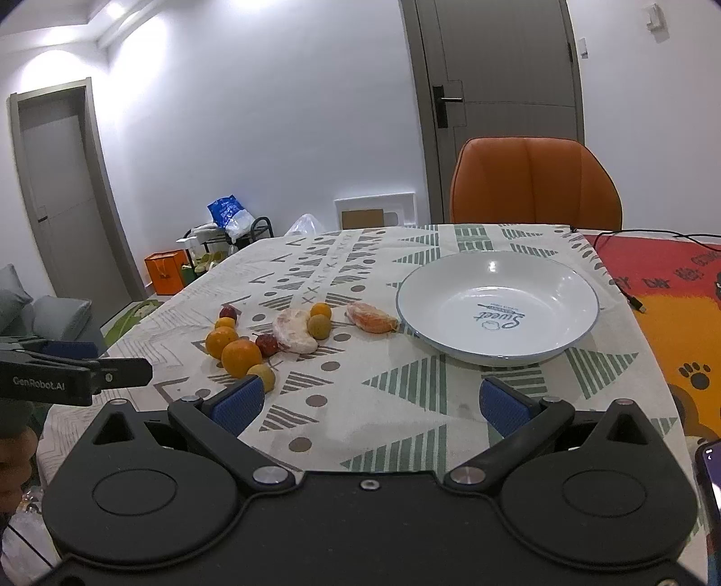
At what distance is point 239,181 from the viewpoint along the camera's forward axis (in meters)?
1.96

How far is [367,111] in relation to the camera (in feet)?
5.22

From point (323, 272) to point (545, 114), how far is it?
1.58 m

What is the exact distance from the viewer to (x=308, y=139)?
1737 millimetres

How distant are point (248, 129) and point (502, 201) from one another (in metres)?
1.66

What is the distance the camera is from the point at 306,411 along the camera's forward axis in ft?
0.86

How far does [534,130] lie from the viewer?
1431 mm

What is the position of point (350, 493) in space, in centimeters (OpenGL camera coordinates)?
(-0.4, -3.5, -5.3)

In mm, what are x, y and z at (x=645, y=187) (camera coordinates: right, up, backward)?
(1016, 406, -878)

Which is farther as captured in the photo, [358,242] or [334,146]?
[334,146]

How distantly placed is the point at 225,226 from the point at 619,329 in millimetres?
2036

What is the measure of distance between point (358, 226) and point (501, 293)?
5.155ft

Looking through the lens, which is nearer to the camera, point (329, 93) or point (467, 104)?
point (467, 104)

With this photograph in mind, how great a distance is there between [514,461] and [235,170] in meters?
2.23

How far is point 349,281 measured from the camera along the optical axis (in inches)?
17.54

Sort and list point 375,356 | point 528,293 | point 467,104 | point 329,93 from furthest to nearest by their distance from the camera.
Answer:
1. point 329,93
2. point 467,104
3. point 528,293
4. point 375,356

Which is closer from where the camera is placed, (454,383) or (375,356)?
(454,383)

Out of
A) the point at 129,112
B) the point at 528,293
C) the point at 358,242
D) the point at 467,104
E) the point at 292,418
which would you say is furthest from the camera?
the point at 129,112

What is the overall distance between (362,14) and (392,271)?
5.533 feet

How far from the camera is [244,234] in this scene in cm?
193.6

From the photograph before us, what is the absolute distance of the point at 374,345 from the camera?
0.33 meters

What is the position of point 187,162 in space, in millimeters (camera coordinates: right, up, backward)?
(-1275, 934, -1956)

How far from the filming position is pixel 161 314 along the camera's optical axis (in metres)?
0.47
